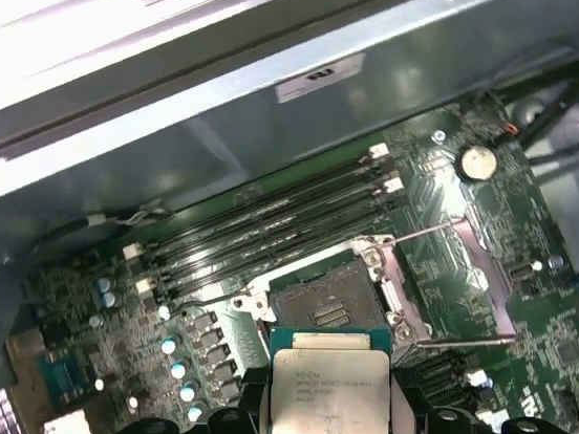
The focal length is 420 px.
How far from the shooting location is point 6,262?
20.0 centimetres

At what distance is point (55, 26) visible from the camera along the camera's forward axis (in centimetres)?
27.9

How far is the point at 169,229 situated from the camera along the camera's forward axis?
0.812ft

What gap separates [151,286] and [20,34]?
0.638ft

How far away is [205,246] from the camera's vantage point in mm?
246

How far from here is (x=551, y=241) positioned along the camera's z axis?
237 mm

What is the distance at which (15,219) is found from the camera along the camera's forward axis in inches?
6.25

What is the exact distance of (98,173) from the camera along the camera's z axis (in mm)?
133

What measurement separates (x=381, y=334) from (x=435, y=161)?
13.1 centimetres

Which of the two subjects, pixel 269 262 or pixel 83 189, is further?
pixel 269 262

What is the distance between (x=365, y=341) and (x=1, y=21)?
30.8 centimetres

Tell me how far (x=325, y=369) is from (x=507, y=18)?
13.0cm

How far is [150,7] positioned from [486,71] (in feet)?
0.703

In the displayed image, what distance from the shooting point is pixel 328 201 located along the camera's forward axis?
0.243m

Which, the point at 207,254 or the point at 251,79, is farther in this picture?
the point at 207,254

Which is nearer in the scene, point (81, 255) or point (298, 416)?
point (298, 416)

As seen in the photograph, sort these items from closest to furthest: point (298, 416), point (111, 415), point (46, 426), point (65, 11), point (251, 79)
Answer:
point (251, 79)
point (298, 416)
point (46, 426)
point (111, 415)
point (65, 11)

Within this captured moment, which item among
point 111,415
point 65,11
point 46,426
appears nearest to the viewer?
point 46,426

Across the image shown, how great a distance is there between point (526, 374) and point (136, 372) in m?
0.229

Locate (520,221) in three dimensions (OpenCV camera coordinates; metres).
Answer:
(0.137, 0.003, 0.239)

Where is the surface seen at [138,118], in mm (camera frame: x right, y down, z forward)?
(-35, -23, 99)

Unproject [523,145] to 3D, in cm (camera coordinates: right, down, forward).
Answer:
(14.6, -4.5, 25.2)

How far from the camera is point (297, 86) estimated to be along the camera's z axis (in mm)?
135
